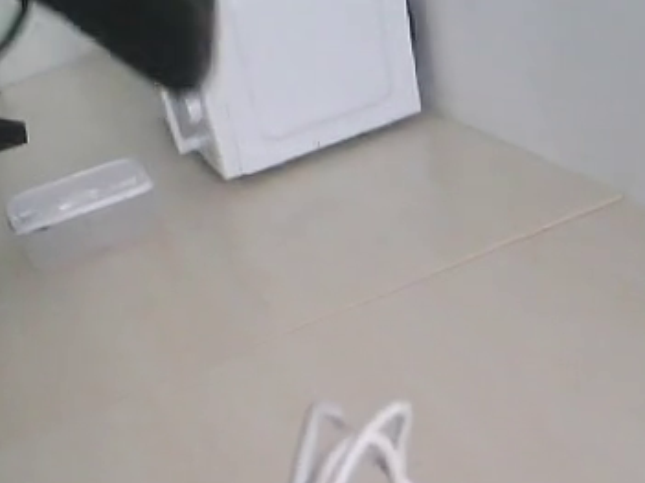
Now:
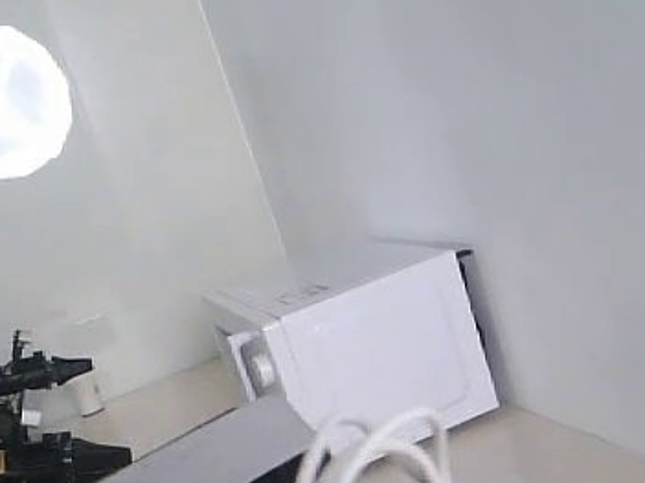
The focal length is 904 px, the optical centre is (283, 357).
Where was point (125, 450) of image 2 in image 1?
[19, 126]
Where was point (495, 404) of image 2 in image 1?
[417, 109]
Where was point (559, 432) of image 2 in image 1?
[477, 140]
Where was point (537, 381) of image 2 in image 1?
[463, 84]
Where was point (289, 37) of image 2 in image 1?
out of view
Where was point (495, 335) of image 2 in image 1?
[425, 31]
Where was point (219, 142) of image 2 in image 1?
out of view
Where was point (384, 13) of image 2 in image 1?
out of view
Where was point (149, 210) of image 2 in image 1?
out of view
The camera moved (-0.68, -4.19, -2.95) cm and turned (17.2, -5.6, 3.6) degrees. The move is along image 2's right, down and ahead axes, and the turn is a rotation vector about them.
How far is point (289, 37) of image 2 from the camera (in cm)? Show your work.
In image 1: out of view, so can't triangulate
Depth ≈ 165.6 cm
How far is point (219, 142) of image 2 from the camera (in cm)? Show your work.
In image 1: out of view, so can't triangulate
Depth ≈ 214.6 cm
